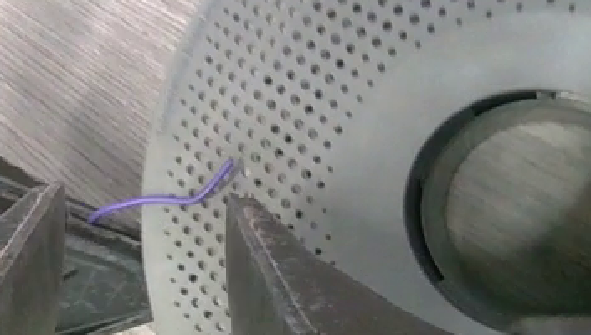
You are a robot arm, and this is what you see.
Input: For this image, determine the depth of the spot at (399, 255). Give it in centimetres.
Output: 17.9 cm
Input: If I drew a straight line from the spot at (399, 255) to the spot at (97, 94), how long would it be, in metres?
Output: 0.161 m
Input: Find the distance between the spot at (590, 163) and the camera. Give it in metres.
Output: 0.230 m
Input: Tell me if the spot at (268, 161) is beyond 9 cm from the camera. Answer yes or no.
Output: yes
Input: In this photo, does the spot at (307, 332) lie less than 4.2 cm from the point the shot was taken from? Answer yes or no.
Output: no
